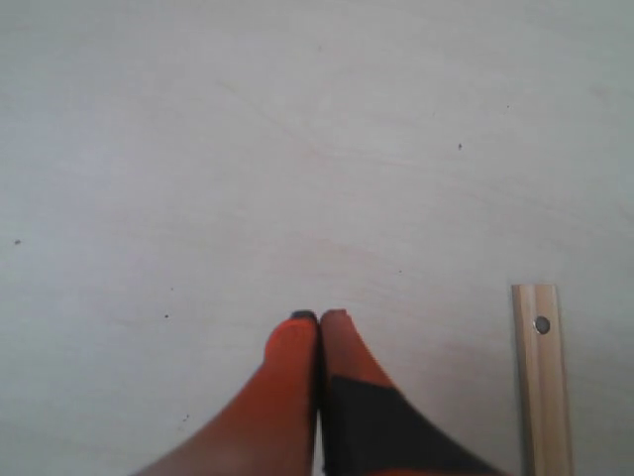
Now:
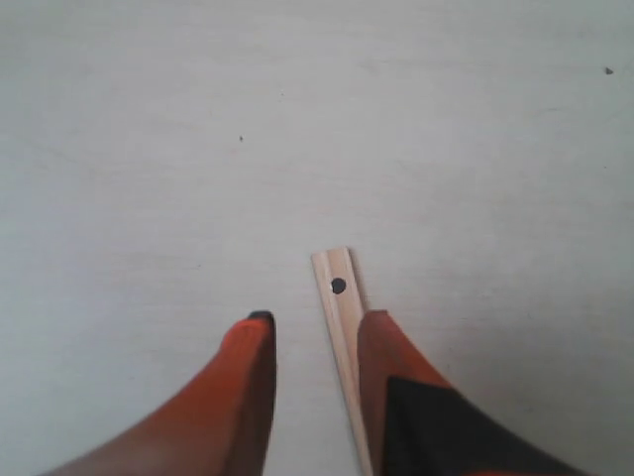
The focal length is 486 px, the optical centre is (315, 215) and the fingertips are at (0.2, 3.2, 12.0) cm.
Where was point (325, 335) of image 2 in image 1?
[515, 374]
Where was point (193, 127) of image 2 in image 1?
[412, 126]
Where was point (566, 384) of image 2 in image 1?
out of view
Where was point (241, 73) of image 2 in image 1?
[466, 78]
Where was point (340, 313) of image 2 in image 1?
[539, 355]
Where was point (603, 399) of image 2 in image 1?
out of view
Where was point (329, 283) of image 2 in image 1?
[532, 320]
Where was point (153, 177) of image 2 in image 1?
[366, 169]
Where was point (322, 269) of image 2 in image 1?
[527, 303]
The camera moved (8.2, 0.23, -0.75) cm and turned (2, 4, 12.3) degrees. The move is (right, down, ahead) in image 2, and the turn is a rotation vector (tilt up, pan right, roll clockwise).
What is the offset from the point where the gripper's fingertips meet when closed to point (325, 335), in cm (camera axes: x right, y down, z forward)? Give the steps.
In image 1: (515, 374)
Lens distortion: small
With the camera's turn undone = (515, 374) rotated by (-2, -4, -12.3) degrees = (509, 346)
Parallax in x = 509 - 325 = 184 px
Pixels from centre = 509 - 315 = 194 px
Depth = (focal length × move right - pixels from centre × move ahead) / parallax = (486 × 8.2 - 194 × (-0.75)) / 184 = (3985.2 - (-145.5)) / 184 = 4130.7 / 184 = 22.4 cm
Right of the camera = (x - centre x) × depth / focal length = (325 - 315) × 22.4 / 486 = 0.5 cm
Down from the camera = (y - centre y) × depth / focal length = (335 - 215) × 22.4 / 486 = 5.5 cm
From the fingertips = (right, down, depth) - fingertips = (0.5, 5.5, 22.4) - (0.2, 3.2, 12.0) = (0.3, 2.3, 10.4) cm
If I closed now, would that point be between the fingertips? no
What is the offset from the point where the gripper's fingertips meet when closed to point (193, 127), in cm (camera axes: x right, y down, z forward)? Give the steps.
In image 1: (412, 126)
Lens distortion: small
With the camera's turn undone = (412, 126) rotated by (-2, -4, -12.3) degrees = (358, 129)
Parallax in x = 358 - 193 = 165 px
Pixels from centre = 358 - 315 = 43 px
Depth = (focal length × move right - pixels from centre × move ahead) / parallax = (486 × 8.2 - 43 × (-0.75)) / 165 = (3985.2 - (-32.25)) / 165 = 4017.45 / 165 = 24.3 cm
Right of the camera = (x - centre x) × depth / focal length = (193 - 315) × 24.3 / 486 = -6.1 cm
Down from the camera = (y - centre y) × depth / focal length = (127 - 215) × 24.3 / 486 = -4.4 cm
From the fingertips = (right, down, depth) - fingertips = (-6.1, -4.4, 24.3) - (0.2, 3.2, 12.0) = (-6.3, -7.6, 12.3) cm
If I closed now, would that point be between the fingertips? no
